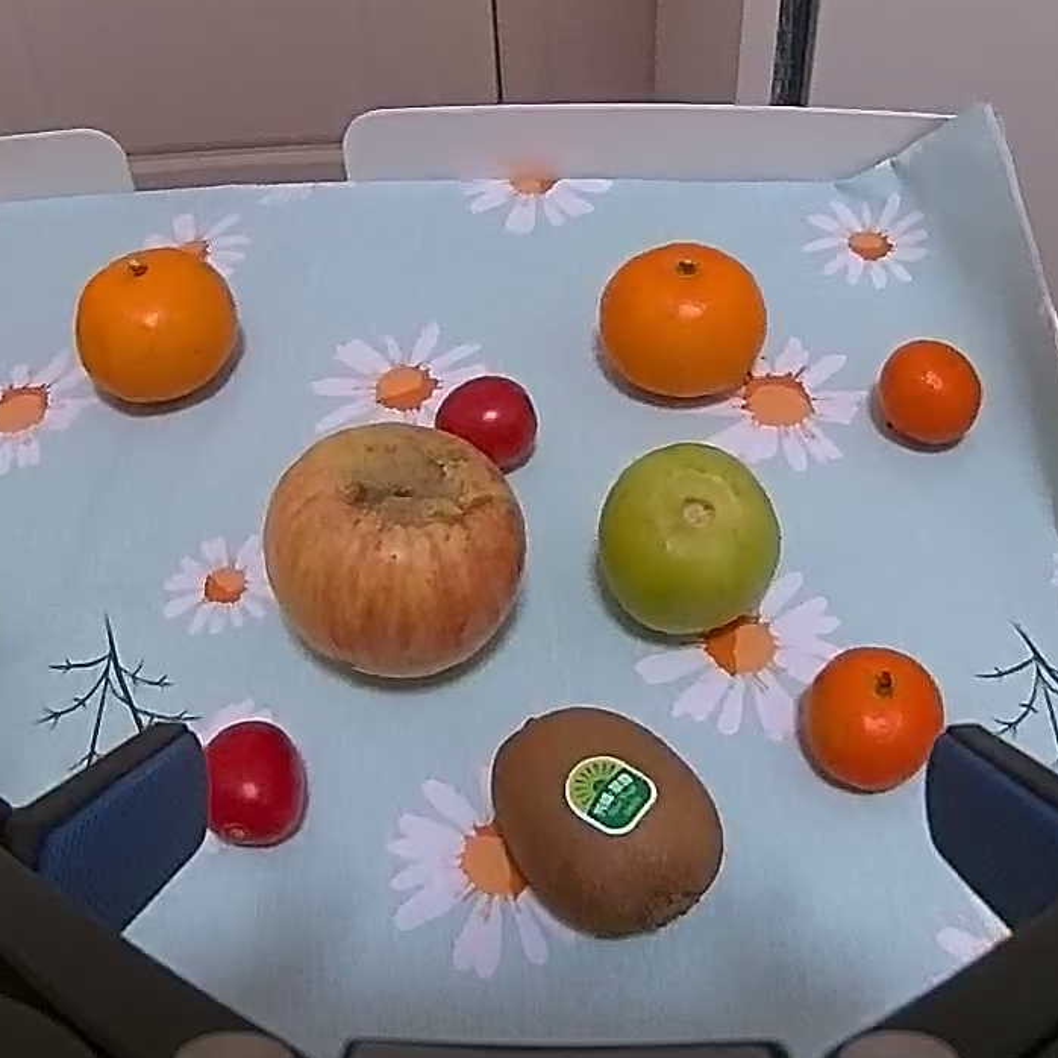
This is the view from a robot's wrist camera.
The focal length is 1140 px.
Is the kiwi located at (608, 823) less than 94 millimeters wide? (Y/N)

Y

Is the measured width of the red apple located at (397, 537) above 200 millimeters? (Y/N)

N

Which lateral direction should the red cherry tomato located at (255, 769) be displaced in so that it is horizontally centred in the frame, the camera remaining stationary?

right

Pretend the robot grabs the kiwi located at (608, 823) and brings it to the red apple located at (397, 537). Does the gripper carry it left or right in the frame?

left

